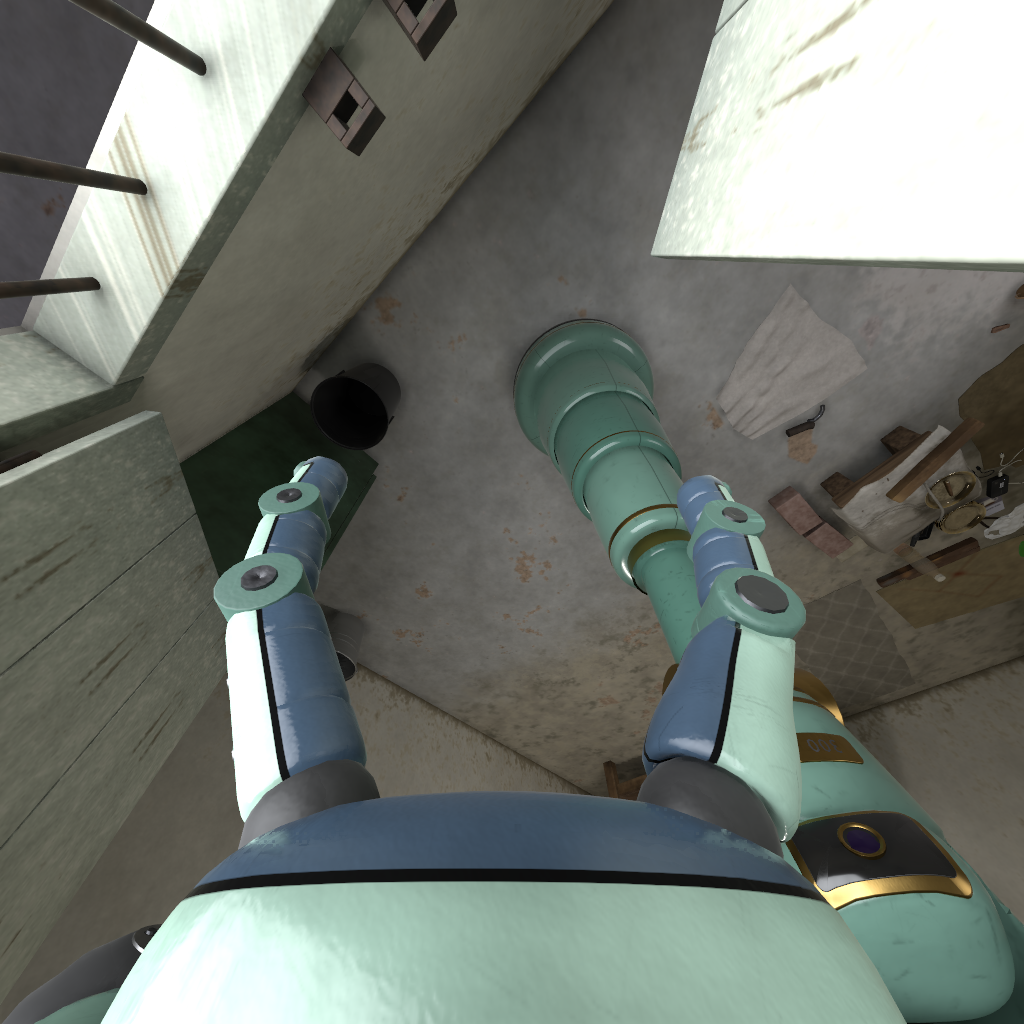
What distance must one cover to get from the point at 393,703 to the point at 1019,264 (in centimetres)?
271.9

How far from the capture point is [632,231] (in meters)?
1.198

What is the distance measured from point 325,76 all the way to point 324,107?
2.0 cm

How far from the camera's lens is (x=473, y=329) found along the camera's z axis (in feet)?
4.419

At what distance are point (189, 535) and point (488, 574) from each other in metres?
1.464

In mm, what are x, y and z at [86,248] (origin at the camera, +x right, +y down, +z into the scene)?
(-421, -261, 388)

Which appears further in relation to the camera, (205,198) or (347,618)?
(347,618)

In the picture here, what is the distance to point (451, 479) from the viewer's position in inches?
65.68

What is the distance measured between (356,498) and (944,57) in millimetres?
1441

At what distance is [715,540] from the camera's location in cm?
7.3

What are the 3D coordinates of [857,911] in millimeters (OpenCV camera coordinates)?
(202, 234, 230)

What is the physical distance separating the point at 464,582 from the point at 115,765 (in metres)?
1.524

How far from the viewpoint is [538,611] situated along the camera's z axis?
2116mm

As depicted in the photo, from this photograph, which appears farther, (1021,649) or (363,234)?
(1021,649)

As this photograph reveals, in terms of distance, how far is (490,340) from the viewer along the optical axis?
4.484 feet

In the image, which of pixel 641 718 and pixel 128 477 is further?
pixel 641 718

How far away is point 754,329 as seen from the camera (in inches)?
53.23

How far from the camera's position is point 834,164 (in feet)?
0.604

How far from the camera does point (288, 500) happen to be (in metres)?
0.073

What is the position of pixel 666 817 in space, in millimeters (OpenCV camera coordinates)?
(13, 26, 33)

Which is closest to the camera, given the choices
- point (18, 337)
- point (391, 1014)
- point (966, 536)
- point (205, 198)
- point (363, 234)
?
point (391, 1014)

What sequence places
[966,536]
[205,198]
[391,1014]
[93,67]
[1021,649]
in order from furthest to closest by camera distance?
[1021,649]
[966,536]
[93,67]
[205,198]
[391,1014]

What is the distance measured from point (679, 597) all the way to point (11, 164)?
2.326 ft
